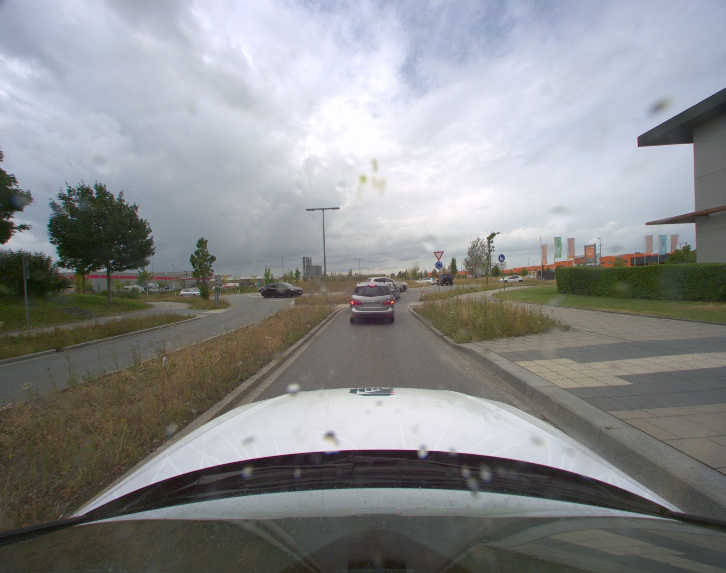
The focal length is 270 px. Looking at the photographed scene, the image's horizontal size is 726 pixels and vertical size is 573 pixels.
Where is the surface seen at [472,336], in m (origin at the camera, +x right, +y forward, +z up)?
(2.57, 6.70, -1.26)

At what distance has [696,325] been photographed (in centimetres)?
615

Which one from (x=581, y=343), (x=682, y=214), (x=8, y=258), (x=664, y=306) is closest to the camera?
(x=581, y=343)

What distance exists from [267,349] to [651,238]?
282 feet

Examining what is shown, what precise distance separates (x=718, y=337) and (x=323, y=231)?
1912cm

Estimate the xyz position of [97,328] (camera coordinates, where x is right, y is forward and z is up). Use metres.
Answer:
(-10.13, 10.18, -1.62)

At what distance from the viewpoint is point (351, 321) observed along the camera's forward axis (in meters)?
10.4

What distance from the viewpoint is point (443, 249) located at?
69.1 ft

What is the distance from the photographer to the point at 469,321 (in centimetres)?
834

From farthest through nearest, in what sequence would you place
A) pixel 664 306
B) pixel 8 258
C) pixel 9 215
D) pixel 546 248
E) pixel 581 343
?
pixel 546 248 > pixel 8 258 > pixel 9 215 > pixel 664 306 > pixel 581 343

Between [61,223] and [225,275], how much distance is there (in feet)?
207

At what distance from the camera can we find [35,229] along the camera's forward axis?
43.1 feet

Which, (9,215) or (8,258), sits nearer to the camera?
(9,215)

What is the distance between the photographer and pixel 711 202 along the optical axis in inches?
554

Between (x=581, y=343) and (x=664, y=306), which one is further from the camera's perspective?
(x=664, y=306)

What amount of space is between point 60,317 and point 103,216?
293 inches

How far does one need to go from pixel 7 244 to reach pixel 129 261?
6386mm

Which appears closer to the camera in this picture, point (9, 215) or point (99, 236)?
point (9, 215)

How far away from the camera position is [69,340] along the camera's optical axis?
8.46 metres

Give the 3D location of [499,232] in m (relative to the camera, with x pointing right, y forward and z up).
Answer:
(13.90, 28.74, 5.49)

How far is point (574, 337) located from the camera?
576 cm

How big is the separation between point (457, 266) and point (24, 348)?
76533mm

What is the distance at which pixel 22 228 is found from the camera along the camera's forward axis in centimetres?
1302
